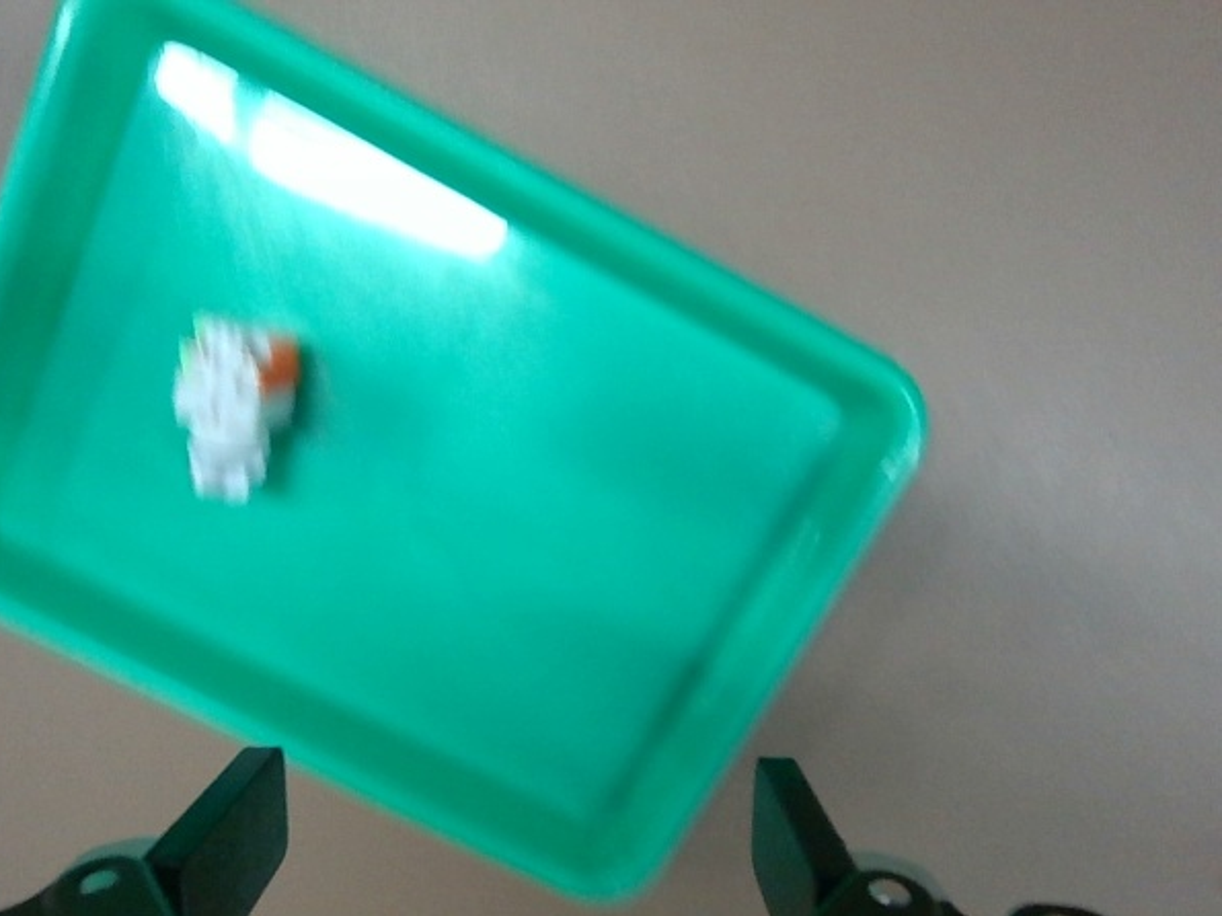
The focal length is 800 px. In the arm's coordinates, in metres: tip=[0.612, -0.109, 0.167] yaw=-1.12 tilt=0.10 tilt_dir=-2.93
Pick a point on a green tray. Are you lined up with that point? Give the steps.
Green tray: at (588, 555)
Spot straight below the gripper: (556, 575)
Gap right in the image ≈ 0.014 m
Gap up in the image ≈ 0.009 m
Image right, in the arm's axes = (cos(yaw), sin(yaw)) = (cos(-1.12), sin(-1.12)) = (0.436, -0.900)
Image up, in the arm's axes = (-sin(yaw), cos(yaw)) = (0.900, 0.436)
Move = gap right × image right + gap up × image up = 0.014 × (0.436, -0.900) + 0.009 × (0.900, 0.436) = (0.014, -0.009) m
Goal = tip + move = (0.612, -0.109) + (0.014, -0.009) = (0.626, -0.118) m
Length of the move = √(0.014² + (-0.009)²) = 0.017 m
Lined up (within 0.02 m)? 0.017 < 0.02, so yes
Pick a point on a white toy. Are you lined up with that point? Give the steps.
White toy: at (233, 413)
Spot straight below the gripper: (556, 575)
Gap right in the image ≈ -0.112 m
Gap up in the image ≈ 0.072 m
Image right, in the arm's axes = (cos(yaw), sin(yaw)) = (cos(-1.12), sin(-1.12)) = (0.436, -0.900)
Image up, in the arm's axes = (-sin(yaw), cos(yaw)) = (0.900, 0.436)
Move = gap right × image right + gap up × image up = -0.112 × (0.436, -0.900) + 0.072 × (0.900, 0.436) = (0.016, 0.132) m
Goal = tip + move = (0.612, -0.109) + (0.016, 0.132) = (0.628, 0.023) m
Length of the move = √(0.016² + 0.132²) = 0.133 m
Lined up (within 0.02 m)? 0.133 ≥ 0.02, so no
